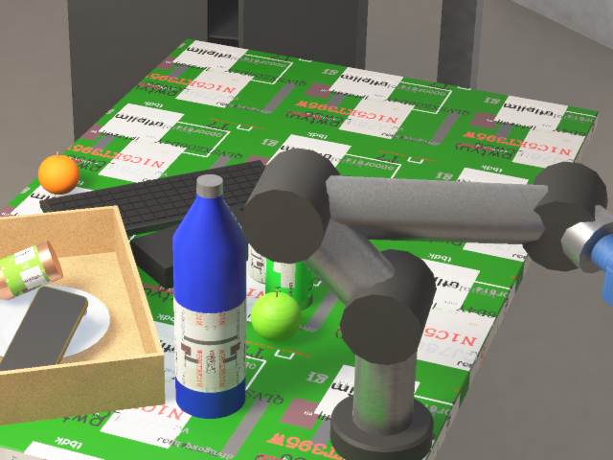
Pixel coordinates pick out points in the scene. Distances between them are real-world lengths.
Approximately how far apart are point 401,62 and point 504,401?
1778 millimetres

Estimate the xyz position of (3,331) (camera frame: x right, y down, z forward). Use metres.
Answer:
(-0.400, 0.133, 2.200)

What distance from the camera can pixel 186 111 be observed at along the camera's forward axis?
2792 mm

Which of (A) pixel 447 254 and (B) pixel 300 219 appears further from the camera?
(A) pixel 447 254

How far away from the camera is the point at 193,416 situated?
206.1 centimetres

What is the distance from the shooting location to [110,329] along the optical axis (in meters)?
2.22

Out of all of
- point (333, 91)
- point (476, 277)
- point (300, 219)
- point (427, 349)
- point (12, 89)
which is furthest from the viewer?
point (12, 89)

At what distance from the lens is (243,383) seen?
206.8 cm

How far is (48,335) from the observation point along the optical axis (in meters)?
2.13

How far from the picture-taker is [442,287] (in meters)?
2.34

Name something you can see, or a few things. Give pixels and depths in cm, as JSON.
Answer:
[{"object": "bottle", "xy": [210, 306], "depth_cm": 197.4}]

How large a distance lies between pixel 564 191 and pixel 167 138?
92.3cm

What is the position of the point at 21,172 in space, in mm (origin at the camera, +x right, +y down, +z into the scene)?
(-772, -157, 4518)

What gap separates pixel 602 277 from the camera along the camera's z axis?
4124 mm

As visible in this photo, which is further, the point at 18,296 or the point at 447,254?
the point at 447,254

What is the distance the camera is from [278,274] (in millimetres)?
2242

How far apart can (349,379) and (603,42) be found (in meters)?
3.43

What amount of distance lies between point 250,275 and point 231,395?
31.9 centimetres
